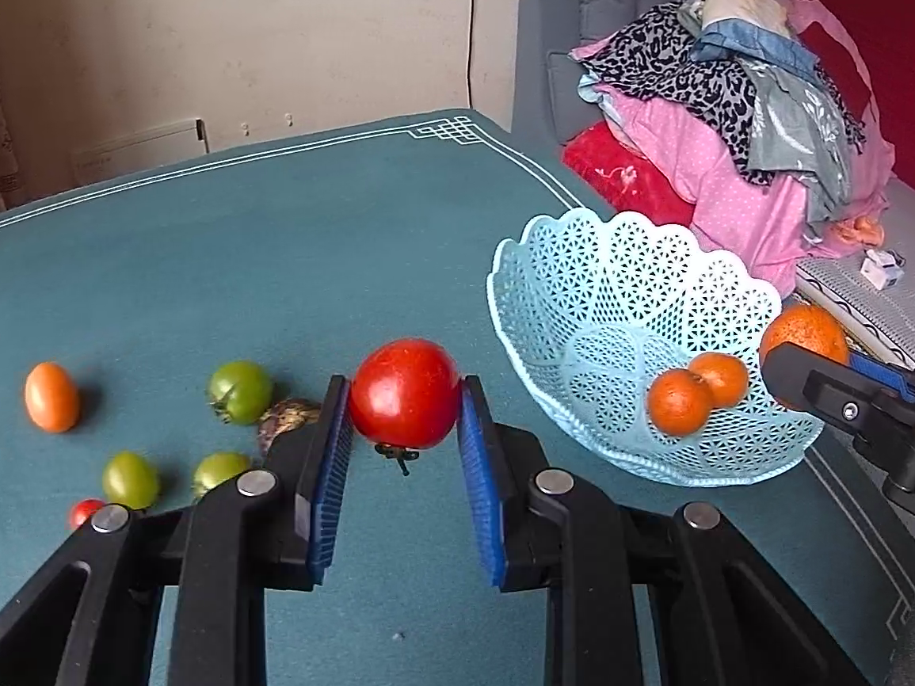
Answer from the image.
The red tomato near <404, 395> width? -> Close to 2.6 cm.
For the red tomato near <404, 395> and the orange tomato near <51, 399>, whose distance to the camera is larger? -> That would be the orange tomato.
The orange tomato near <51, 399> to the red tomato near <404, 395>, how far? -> My estimate is 23.6 cm.
